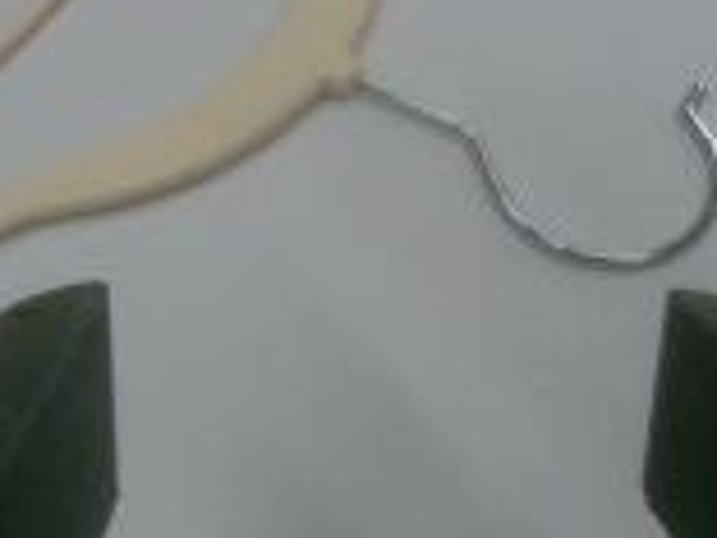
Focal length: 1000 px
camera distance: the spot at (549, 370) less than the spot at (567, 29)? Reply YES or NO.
YES.
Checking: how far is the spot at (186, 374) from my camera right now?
The estimated depth of the spot at (186, 374) from the camera is 178 mm.
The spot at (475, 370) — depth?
The depth at the spot at (475, 370) is 180 mm.
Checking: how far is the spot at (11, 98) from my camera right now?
The distance between the lens and the spot at (11, 98) is 207 mm.
